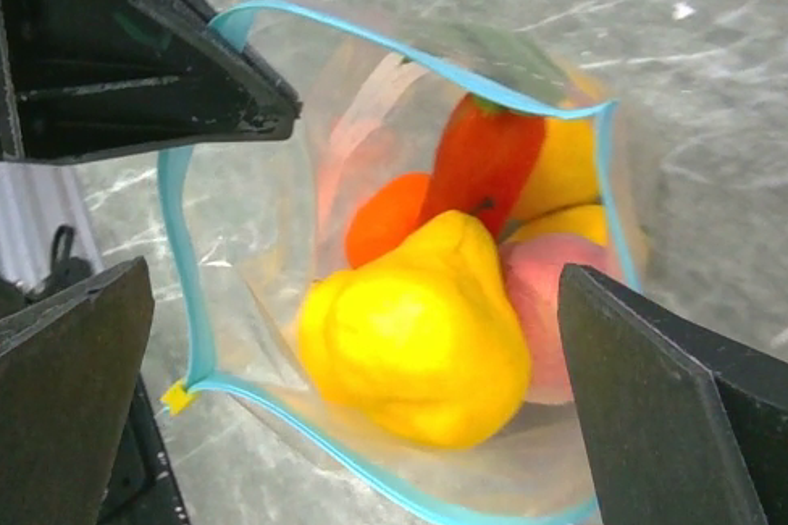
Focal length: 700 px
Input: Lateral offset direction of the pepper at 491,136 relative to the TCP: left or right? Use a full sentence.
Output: Relative to my fingers, the pepper at 491,136 is on my right.
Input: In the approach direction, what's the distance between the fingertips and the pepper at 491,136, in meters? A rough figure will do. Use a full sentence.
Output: Along where the gripper points, the separation between its tips and the pepper at 491,136 is 0.13 m.
